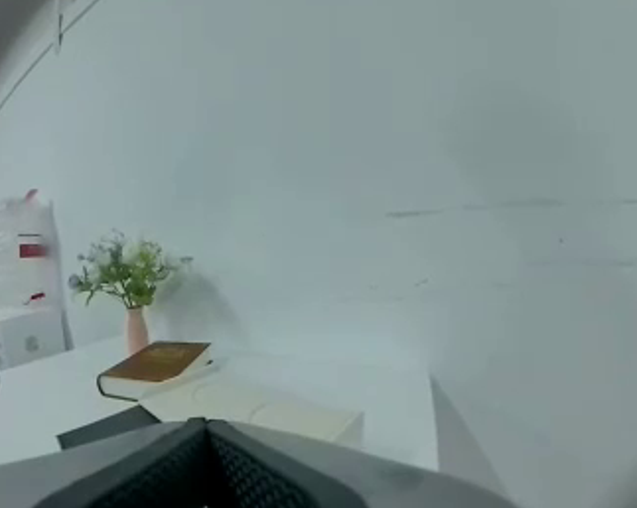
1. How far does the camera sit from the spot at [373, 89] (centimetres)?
61.0 centimetres
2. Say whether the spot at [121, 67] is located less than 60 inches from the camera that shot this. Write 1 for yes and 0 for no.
1
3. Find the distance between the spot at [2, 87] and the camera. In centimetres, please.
112.4 centimetres
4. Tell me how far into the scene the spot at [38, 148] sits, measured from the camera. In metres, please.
0.970 metres
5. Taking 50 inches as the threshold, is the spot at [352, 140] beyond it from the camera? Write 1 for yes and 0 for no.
0
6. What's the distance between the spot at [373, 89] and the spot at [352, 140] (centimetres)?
11.7 centimetres
